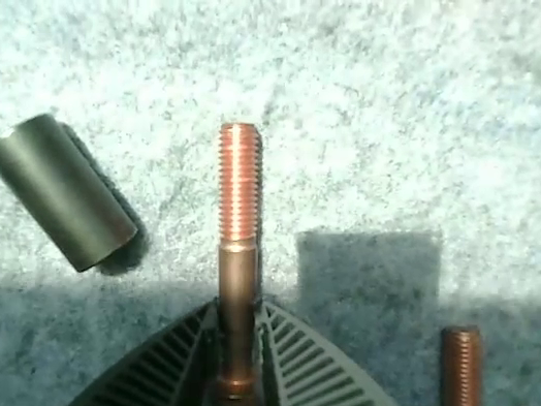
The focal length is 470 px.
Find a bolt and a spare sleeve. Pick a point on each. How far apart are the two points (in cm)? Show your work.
Bolt: at (239, 228), depth ≈ 11.8 cm
Spare sleeve: at (63, 207), depth ≈ 10.6 cm
Offset across the image ≈ 4.0 cm
Depth offset = 11.8 - 10.6 = 1.2 cm
Straight-line distance = √(offset across the image² + depth offset²) = √(4.0² + 1.2²) = 4.2 cm
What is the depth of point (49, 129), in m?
0.105
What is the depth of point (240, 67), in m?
0.115
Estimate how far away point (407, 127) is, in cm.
12.0
